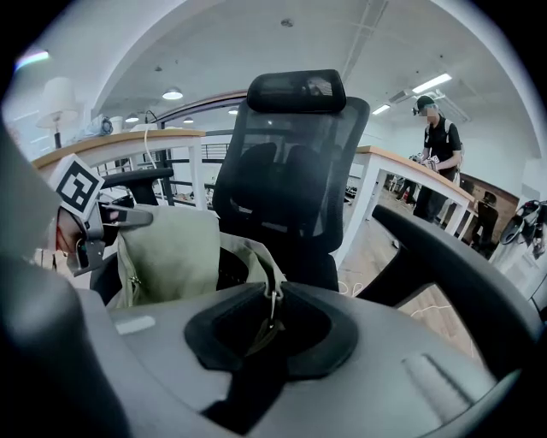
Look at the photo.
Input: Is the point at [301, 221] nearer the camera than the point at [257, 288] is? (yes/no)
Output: no
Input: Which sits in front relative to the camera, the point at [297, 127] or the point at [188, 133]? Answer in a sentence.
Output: Of the point at [297, 127] and the point at [188, 133], the one in front from the camera's view is the point at [297, 127].
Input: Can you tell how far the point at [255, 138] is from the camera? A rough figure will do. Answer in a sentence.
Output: The z-distance from the camera to the point at [255, 138] is 16 in.
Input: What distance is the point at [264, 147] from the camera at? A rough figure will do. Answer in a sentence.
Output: The point at [264, 147] has a depth from the camera of 16 in.
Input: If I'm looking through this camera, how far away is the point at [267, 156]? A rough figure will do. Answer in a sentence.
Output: Measured from the camera, the point at [267, 156] is 16 in away.
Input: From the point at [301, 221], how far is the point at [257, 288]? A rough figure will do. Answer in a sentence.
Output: The point at [257, 288] lies at a distance from the point at [301, 221] of about 12 in.
